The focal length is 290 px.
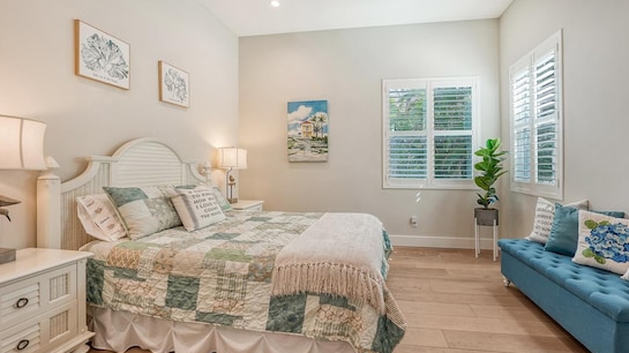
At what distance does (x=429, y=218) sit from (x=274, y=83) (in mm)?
3022

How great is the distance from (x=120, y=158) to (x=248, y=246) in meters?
1.48

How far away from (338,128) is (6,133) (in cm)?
333

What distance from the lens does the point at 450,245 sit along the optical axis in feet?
12.8

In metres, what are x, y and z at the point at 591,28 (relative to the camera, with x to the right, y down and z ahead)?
(2.21, -1.18, 2.18)

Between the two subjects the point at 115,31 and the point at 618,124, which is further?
the point at 115,31

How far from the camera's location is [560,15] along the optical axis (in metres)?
2.56

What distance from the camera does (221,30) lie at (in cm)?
408

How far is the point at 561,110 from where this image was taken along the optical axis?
2.53 metres

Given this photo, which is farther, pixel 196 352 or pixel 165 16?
pixel 165 16

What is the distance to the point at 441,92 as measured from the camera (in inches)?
155

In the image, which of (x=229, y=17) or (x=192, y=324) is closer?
(x=192, y=324)

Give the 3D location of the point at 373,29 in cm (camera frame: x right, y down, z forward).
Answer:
(86, -210, 413)

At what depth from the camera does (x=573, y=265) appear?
6.20 feet

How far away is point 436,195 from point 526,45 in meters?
2.04

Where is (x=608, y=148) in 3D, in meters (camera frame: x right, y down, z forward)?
(2.18, -0.21, 2.01)

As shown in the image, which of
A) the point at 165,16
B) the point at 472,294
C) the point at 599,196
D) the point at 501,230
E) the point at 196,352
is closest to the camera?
the point at 196,352

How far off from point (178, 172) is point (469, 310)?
9.98 ft

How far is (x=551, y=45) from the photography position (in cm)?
268

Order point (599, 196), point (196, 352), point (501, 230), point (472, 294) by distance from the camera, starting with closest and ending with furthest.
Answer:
1. point (196, 352)
2. point (599, 196)
3. point (472, 294)
4. point (501, 230)

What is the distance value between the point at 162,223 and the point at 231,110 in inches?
95.7

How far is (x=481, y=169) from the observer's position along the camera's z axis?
3.43 m

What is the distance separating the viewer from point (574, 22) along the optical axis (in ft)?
7.80
